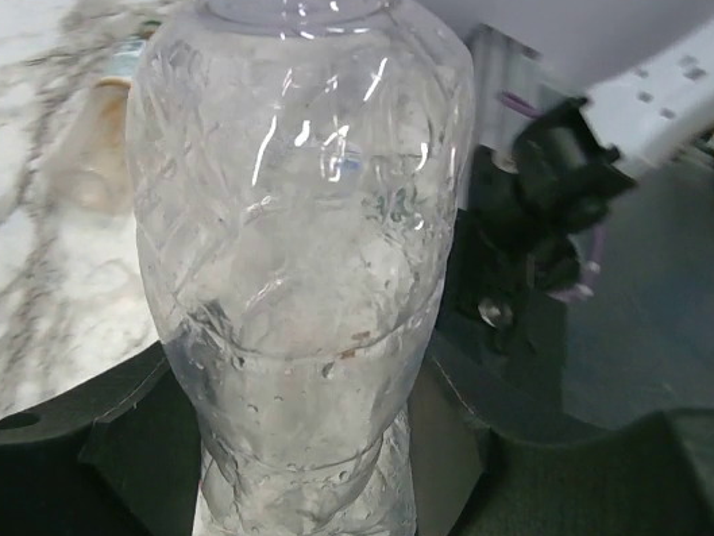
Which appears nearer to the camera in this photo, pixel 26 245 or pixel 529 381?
pixel 26 245

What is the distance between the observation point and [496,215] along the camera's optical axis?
474 millimetres

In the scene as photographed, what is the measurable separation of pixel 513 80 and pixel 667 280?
29.1 centimetres

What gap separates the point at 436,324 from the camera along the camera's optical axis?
1.464ft

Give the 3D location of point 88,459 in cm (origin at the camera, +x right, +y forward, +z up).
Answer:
(-3.4, 6.6, -2.4)

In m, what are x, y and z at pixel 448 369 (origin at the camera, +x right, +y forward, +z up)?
(0.018, 0.103, -0.019)

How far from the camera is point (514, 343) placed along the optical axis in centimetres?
46.5

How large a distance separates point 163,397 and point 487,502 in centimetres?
6.0

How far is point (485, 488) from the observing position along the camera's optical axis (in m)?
0.069

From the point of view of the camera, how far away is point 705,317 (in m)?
0.590

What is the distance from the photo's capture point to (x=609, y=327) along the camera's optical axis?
0.523 meters

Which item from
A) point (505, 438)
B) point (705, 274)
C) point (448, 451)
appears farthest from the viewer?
point (705, 274)

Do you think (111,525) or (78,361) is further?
(78,361)

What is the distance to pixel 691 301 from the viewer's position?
0.593 metres

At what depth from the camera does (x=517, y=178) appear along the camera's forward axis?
0.439 m

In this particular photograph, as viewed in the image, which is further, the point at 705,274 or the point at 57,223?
the point at 705,274

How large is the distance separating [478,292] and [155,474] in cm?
40.5

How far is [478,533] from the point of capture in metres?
0.073

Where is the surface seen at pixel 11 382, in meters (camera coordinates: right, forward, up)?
(-0.203, 0.300, -0.067)

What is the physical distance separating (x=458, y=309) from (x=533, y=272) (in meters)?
0.099

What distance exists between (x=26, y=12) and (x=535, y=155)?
42.5 cm

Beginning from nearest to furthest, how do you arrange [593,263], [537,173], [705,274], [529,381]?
[537,173]
[529,381]
[593,263]
[705,274]

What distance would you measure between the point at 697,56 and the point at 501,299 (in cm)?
23.0
